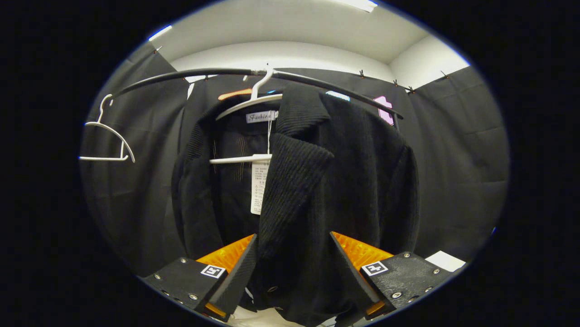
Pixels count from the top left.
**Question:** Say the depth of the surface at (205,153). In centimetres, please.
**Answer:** 19.9 cm

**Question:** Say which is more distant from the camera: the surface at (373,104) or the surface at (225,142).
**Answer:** the surface at (373,104)

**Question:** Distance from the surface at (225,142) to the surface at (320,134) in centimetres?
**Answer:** 15.9 cm

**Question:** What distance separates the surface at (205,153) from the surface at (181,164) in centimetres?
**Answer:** 6.3 cm

